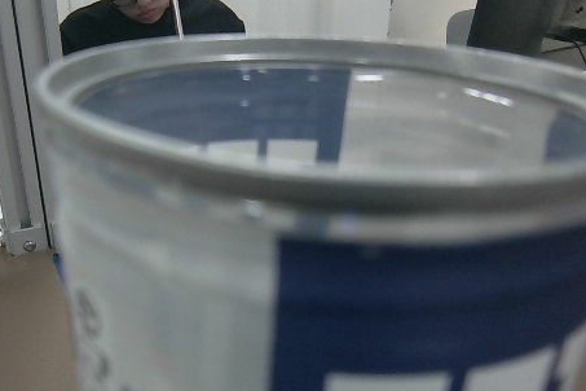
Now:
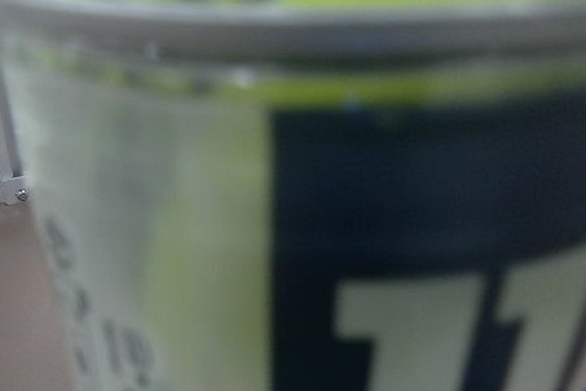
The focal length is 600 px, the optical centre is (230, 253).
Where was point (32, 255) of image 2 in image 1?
[39, 310]
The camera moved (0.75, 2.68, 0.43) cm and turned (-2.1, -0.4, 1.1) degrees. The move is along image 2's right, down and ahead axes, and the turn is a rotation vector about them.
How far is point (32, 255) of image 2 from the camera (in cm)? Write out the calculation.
Match in image 1: (39, 310)
Lens distortion: small
With the camera's turn undone = (39, 310) rotated by (2.1, 0.4, -1.1) degrees = (45, 291)
Parallax in y = 291 − 255 = 36 px
Pixels from centre = 291 − 253 = 38 px
Depth = (focal length × move down − pixels from centre × move ahead) ÷ parallax = (600 × 2.68 − 38 × 0.43) ÷ 36 = (1608 − 16.34) ÷ 36 = 1591.66 ÷ 36 = 44.2 cm
